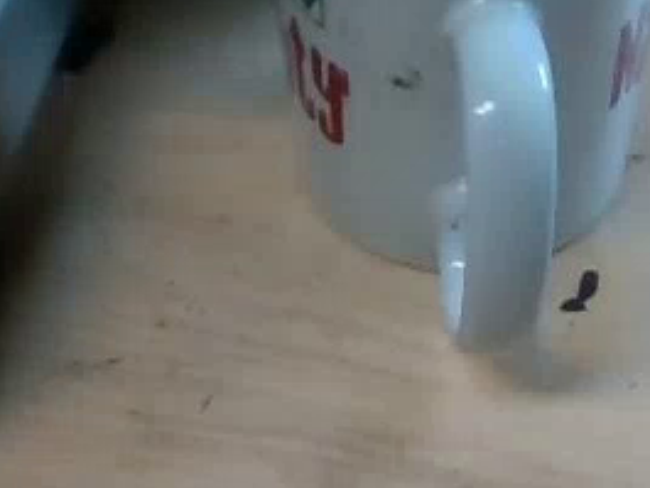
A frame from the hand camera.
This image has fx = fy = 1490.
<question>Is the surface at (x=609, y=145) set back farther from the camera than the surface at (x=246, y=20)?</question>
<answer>No.</answer>
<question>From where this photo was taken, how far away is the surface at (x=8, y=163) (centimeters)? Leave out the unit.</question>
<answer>34.5</answer>
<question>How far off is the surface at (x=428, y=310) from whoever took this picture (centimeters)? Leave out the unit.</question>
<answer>34.1</answer>
